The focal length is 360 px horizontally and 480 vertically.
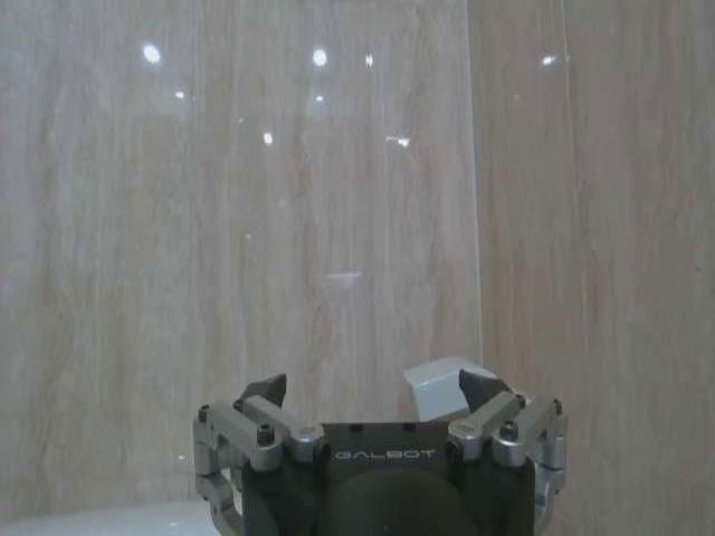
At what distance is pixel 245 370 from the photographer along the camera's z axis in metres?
0.56

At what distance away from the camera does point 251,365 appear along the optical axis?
0.56 metres

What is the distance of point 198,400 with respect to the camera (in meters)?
0.55

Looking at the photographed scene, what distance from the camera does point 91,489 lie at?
526 millimetres

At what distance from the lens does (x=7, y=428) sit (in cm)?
52.2

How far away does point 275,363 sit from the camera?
560 millimetres

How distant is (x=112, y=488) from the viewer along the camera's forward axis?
1.736ft

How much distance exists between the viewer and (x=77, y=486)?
525 mm
